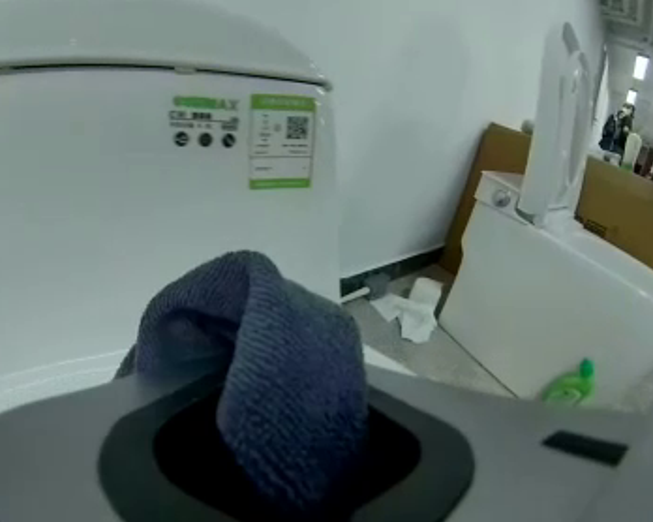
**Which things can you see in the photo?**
There is a dark blue-grey cloth, white toilet-like fixtures, labels, crumpled white paper, brown cardboard and a green bottle.

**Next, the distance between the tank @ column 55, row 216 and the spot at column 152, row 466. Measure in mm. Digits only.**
167

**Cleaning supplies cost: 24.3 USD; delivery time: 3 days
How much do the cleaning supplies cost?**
The cleaning supplies cost 24.3 USD.

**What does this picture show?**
A wrist or gripper camera view of a dark blue-grey cloth in front of a white toilet-like fixture, with another white fixture, cardboard and a green bottle to the right.

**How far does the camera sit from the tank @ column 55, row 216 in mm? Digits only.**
123

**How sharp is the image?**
The image is fairly soft and a bit blurry, so small text is hard to read.

